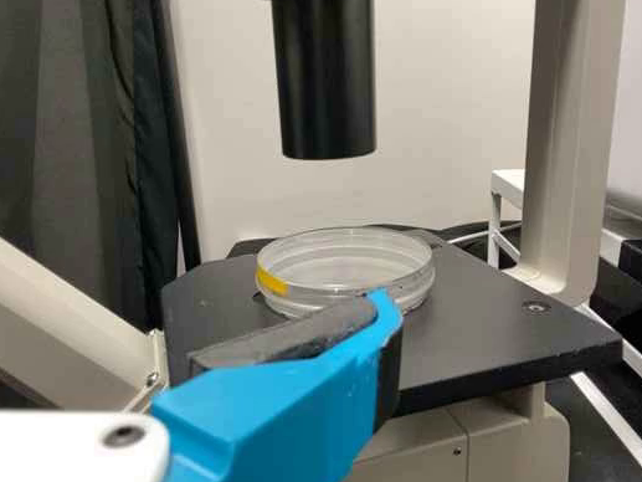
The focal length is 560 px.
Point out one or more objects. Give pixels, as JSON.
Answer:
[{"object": "dish", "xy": [344, 265]}]

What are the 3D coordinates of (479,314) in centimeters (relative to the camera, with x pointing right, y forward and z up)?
(7.3, 26.0, -3.4)

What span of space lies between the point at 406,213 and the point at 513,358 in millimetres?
828

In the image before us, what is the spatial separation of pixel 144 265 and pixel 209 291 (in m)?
0.78

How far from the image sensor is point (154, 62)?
0.93 meters

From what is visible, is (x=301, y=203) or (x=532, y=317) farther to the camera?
(x=301, y=203)

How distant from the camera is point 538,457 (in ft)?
0.93

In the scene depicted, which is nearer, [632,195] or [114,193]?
[632,195]

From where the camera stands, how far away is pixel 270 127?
0.98 meters

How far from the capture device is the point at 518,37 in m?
0.96

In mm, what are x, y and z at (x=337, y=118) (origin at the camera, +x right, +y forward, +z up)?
(7, 240, 53)

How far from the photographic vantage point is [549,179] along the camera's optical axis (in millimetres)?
299

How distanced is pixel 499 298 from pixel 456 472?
0.277 ft

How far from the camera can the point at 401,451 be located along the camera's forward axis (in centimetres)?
25.5

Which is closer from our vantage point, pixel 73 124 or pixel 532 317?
pixel 532 317

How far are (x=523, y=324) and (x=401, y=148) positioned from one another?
2.571 ft

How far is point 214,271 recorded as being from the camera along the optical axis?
0.33 metres

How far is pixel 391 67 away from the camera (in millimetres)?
960
